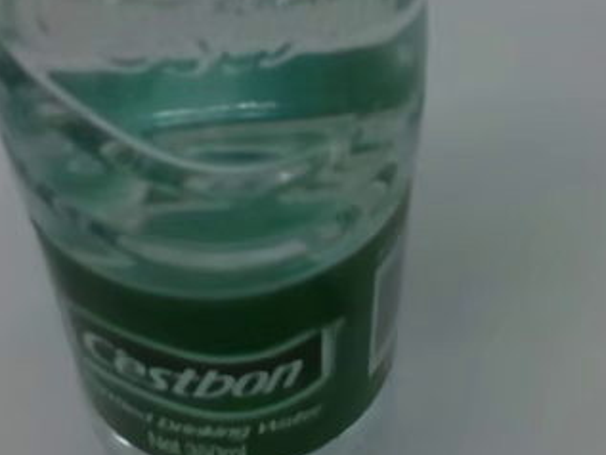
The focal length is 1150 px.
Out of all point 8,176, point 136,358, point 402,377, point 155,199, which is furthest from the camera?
point 8,176

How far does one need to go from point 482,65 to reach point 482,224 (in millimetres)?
53

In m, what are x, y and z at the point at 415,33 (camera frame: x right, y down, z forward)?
(0.029, -0.050, 0.297)

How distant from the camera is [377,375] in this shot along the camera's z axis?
0.195 m

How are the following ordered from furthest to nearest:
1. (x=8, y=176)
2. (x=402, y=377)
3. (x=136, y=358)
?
(x=8, y=176) > (x=402, y=377) > (x=136, y=358)

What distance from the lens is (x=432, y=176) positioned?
0.898 ft

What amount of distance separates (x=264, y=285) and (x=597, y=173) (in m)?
0.145

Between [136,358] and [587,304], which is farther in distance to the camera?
[587,304]

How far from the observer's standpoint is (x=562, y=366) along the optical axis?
0.242 meters

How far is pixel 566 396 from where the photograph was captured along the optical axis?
237 millimetres

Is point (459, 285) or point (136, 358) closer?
point (136, 358)

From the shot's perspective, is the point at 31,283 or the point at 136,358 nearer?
the point at 136,358

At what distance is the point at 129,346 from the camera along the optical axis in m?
0.166

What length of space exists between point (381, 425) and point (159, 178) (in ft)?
0.344

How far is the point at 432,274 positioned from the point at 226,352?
102 mm

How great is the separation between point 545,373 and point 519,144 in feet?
0.211

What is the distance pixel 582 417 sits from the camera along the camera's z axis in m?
0.234

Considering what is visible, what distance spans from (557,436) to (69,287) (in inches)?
4.44

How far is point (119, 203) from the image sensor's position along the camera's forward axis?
0.147 metres

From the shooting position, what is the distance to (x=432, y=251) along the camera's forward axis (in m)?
0.260

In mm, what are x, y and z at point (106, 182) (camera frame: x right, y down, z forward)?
(-25, -6, 148)

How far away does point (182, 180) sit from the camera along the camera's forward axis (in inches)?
5.70

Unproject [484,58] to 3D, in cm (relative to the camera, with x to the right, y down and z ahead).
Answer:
(4.7, -4.4, 29.9)
